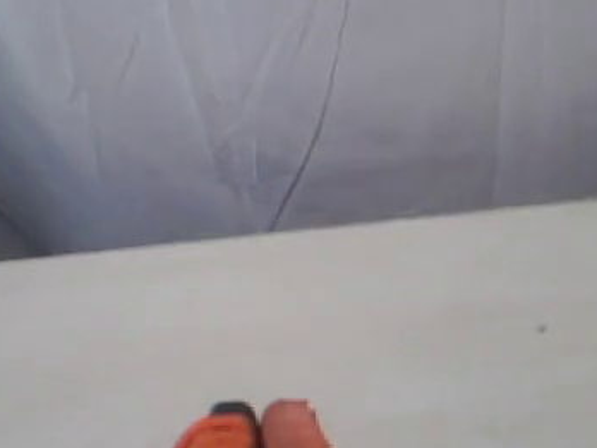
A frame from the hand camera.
The spot at pixel x=321, y=6 has a depth from the camera of 79 cm.
From the lens, the spot at pixel x=52, y=357 is about 55 cm away.
Measured from the camera, the spot at pixel x=386, y=309 is 60 cm away.
The range from the camera to the spot at pixel x=524, y=81 is 85 cm.
Relative to the camera, the spot at pixel x=150, y=54 sits at a depth of 79 cm.
In camera coordinates, the spot at pixel x=187, y=108 has a depth of 81 cm.
Along the camera's viewing axis, the spot at pixel x=381, y=14 is 80 cm out.
